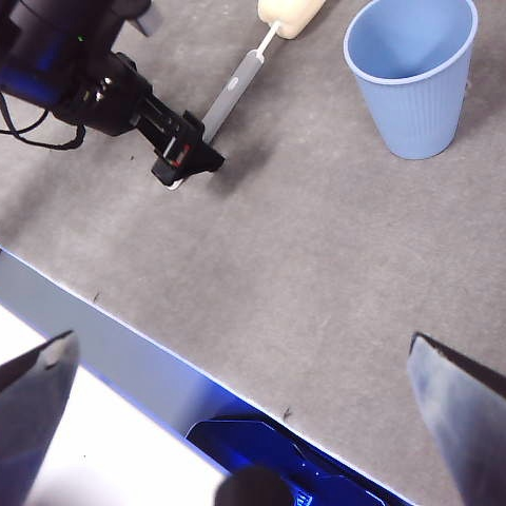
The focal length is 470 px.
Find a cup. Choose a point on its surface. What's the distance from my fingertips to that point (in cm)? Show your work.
Where the fingertips would meet: at (246, 343), depth ≈ 13.4 cm
Cup: at (412, 80), depth ≈ 28.8 cm
Ahead = object depth − fingertip depth = 28.8 − 13.4 = 15.4 cm
Right of the fingertips ≈ 10.0 cm
Down from the fingertips ≈ -12.9 cm
Straight-line distance = √(ahead² + right² + down²) = √(15.4² + 10.0² + (-12.9)²) = 22.4 cm
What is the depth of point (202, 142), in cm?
40.0
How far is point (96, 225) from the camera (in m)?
0.492
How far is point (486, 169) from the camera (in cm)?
35.8
